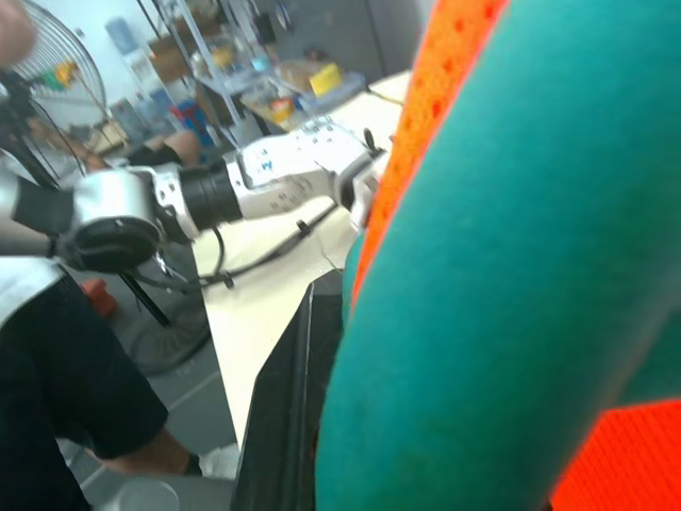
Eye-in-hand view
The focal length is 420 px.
what is distance of the spot at pixel <529, 342> to the camera
[A] 0.047 metres
[B] 0.021 metres
[C] 0.102 metres
[D] 0.222 metres

A

what is distance of the spot at pixel <392, 472> to the camera
[A] 0.053 metres
[B] 0.101 metres

A

what is distance of the spot at pixel <663, 110> to the camera
[A] 0.040 metres
[B] 0.023 metres

A

